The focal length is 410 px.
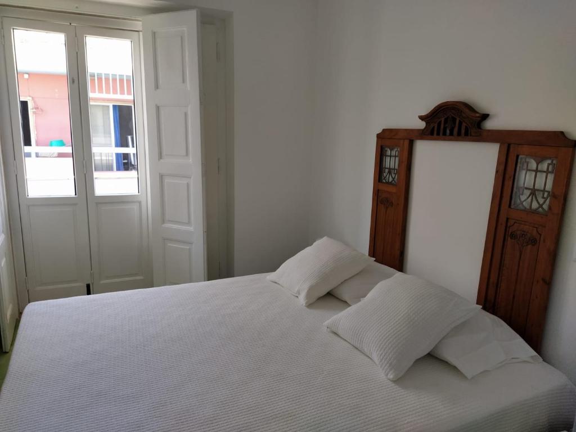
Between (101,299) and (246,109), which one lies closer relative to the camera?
(101,299)

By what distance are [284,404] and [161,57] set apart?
99.6 inches

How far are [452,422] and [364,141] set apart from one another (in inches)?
71.6

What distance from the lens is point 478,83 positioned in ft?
6.33

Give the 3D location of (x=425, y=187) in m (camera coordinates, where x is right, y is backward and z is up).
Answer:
(0.75, -2.26, 0.16)

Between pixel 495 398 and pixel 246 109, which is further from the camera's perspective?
pixel 246 109

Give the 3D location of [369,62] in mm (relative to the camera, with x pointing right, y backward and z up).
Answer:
(528, -2652, 988)

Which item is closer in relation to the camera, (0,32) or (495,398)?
(495,398)

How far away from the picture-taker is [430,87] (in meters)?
2.20

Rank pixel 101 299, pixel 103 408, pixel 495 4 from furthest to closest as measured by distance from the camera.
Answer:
pixel 101 299, pixel 495 4, pixel 103 408

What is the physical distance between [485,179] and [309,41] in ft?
6.32

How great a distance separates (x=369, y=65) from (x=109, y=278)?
2584 millimetres

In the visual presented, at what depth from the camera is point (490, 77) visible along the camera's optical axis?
187 cm

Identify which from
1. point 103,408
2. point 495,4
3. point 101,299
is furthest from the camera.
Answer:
point 101,299

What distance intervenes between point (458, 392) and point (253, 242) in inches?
82.9

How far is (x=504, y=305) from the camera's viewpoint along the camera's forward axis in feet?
6.12

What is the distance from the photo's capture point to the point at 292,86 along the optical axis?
325 centimetres

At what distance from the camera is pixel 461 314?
173 cm

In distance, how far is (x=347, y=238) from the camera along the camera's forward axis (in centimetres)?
299

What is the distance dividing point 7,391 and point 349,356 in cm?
127

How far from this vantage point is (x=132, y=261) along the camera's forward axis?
341cm

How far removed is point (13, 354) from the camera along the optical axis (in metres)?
1.66

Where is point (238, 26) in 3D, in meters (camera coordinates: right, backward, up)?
(-0.36, -3.00, 1.38)
